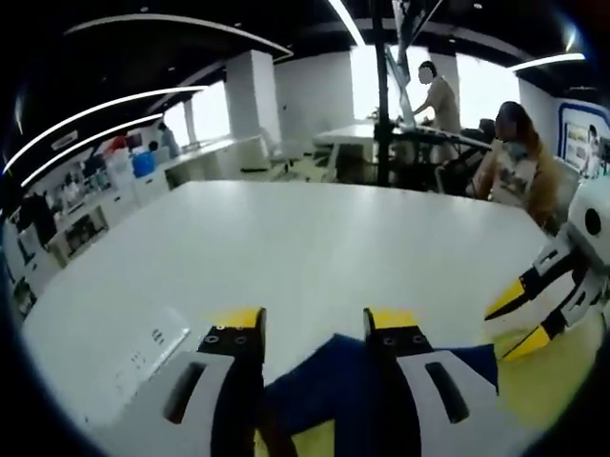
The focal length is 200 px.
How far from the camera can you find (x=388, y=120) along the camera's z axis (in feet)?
1.783

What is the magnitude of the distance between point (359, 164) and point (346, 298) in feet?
6.961

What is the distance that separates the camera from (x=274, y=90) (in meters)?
3.438

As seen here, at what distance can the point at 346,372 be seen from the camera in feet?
0.415

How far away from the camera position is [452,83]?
8.263 feet

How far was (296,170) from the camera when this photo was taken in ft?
9.353

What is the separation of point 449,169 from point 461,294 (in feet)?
4.294

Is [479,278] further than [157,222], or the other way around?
[157,222]

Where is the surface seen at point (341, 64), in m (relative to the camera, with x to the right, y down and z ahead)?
(0.567, -3.226, 3.097)

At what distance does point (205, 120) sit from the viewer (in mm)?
4084

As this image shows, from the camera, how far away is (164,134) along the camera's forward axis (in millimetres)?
2736

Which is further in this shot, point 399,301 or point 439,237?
point 439,237

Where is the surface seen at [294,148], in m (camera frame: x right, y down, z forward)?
(-0.390, -1.527, 3.833)

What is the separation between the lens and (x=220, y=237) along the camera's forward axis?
0.320 metres

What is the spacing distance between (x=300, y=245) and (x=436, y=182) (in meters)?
1.419

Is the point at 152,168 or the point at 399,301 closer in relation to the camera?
the point at 399,301

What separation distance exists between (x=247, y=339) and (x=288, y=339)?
0.099m

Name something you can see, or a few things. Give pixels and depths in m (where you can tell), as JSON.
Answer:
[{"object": "table", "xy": [315, 238], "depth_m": 0.298}, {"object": "small white strip", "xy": [152, 348]}]
